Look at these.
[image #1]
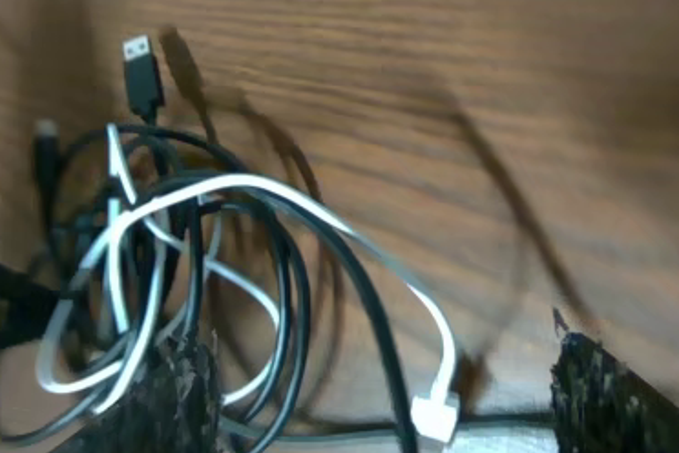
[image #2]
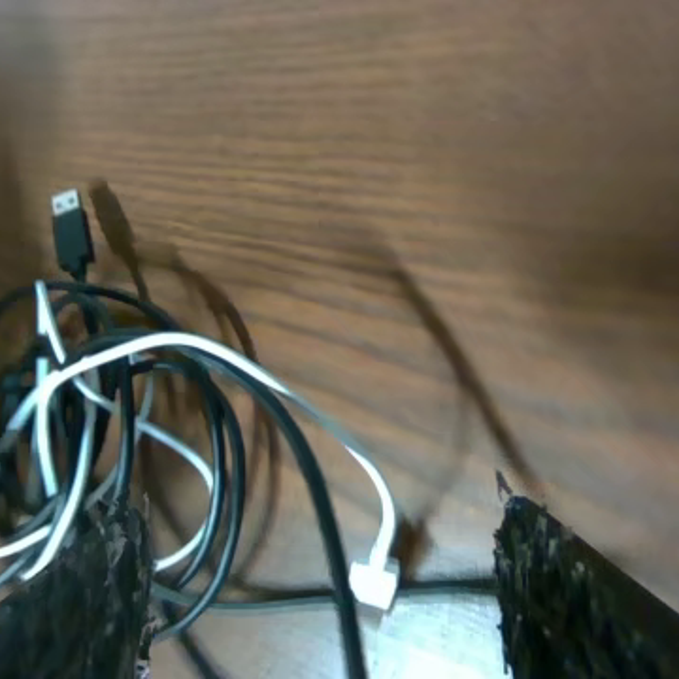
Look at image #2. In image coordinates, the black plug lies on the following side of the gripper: left.
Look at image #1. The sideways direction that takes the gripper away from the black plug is right.
